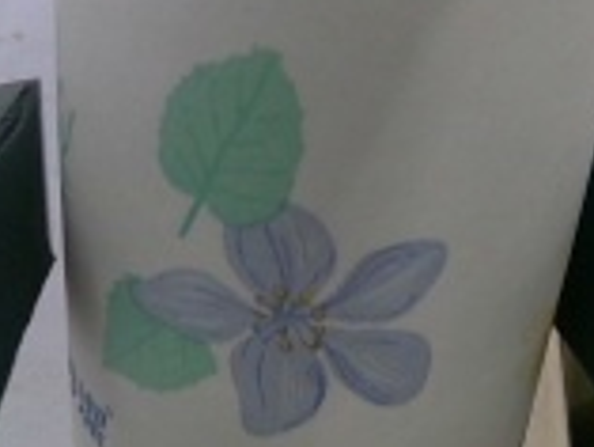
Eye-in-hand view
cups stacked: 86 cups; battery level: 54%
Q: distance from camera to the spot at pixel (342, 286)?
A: 66 mm
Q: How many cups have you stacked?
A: You have stacked 86 cups.
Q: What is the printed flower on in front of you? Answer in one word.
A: Cup
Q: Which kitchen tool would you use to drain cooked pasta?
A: A colander
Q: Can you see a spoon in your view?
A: No, there is no spoon in view.
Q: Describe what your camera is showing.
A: It is a close-up of a pale surface, apparently a paper cup, printed with a bluish-purple flower and green leaves, with dark shapes at the sides.
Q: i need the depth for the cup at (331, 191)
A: 62 mm
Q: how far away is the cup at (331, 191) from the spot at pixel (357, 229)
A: 4 mm
